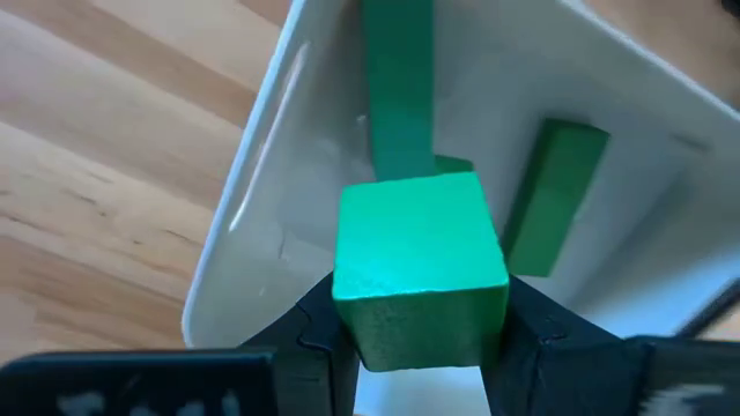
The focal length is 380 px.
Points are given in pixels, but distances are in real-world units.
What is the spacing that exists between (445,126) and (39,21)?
16.0 centimetres

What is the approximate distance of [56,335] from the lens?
20.4cm

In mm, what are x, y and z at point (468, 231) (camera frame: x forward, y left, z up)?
(74, -18, -4)

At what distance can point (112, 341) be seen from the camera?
21.0 cm

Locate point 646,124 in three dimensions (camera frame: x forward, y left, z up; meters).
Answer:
(0.165, -0.120, 0.038)

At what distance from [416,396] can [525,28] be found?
221mm

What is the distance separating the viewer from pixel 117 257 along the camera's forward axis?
0.608ft

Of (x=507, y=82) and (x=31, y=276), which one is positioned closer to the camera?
(x=507, y=82)

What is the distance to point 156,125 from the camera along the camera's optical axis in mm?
157

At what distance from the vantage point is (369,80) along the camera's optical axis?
5.46 inches

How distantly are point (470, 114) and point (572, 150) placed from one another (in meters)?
0.047

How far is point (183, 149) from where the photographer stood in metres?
0.163

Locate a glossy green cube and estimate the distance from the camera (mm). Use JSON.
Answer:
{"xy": [421, 272], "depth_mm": 70}

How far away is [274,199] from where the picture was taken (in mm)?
175

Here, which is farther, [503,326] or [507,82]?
[507,82]

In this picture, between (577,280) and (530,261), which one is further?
(577,280)

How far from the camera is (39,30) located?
0.453 feet

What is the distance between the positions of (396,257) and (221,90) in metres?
0.120
